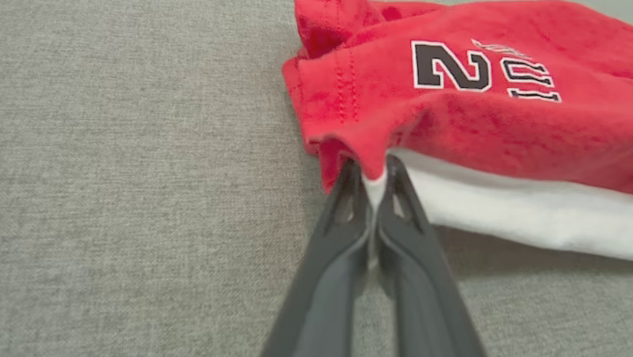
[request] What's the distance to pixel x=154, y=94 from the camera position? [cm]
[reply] Roughly 18.6cm.
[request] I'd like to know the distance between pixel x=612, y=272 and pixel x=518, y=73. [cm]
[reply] About 8.9cm, straight-line.
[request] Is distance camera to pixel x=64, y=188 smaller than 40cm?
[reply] Yes
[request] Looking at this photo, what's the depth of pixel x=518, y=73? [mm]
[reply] Estimated at 158mm.
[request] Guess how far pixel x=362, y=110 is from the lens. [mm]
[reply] Maybe 132mm.
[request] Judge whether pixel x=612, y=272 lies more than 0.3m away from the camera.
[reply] No
